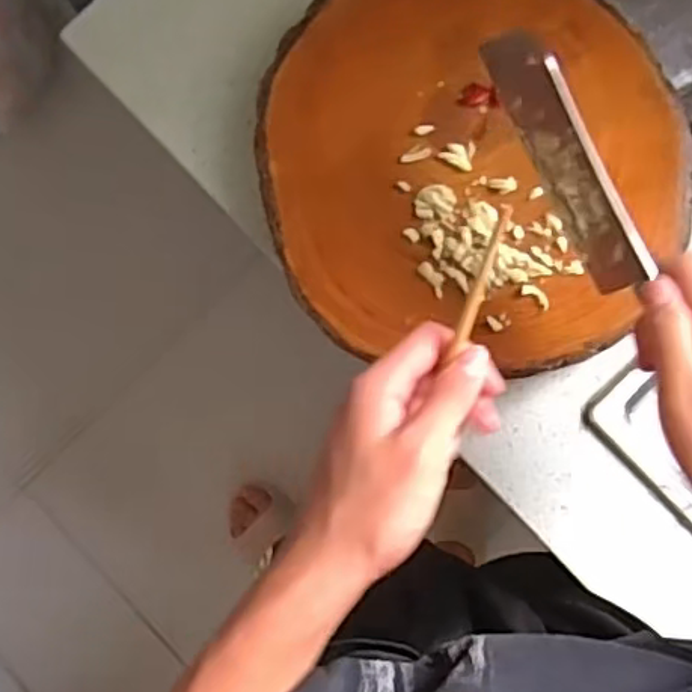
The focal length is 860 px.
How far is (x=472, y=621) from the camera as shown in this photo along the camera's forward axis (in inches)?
20.60

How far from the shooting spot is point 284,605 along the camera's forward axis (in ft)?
1.275

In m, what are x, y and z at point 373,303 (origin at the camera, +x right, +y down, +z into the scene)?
(0.019, -0.029, 0.586)

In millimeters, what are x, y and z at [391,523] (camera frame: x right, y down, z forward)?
(21, 80, 386)

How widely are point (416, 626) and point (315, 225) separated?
0.919 feet

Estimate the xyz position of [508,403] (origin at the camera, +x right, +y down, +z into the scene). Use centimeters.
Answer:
(11.9, 4.1, 61.7)

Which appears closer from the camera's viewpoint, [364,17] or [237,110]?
[364,17]

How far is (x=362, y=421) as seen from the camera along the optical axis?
40.7 cm

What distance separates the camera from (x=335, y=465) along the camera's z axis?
1.322 ft

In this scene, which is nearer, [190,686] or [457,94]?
[190,686]

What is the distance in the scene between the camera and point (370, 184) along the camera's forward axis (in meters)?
0.588

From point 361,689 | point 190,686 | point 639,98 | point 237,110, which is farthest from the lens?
point 237,110

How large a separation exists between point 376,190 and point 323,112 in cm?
6.7

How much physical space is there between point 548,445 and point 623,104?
0.802 ft

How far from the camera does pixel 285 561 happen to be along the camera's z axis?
39.6 centimetres

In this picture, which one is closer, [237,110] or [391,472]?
[391,472]

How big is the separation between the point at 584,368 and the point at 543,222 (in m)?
0.113

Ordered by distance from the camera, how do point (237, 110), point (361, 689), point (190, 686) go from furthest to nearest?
point (237, 110)
point (361, 689)
point (190, 686)

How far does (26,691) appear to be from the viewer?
5.156 feet

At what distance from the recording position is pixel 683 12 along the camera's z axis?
0.608 m

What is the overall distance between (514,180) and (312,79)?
15.8cm

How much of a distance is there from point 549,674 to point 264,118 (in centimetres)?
40.2

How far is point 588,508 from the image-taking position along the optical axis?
2.019ft
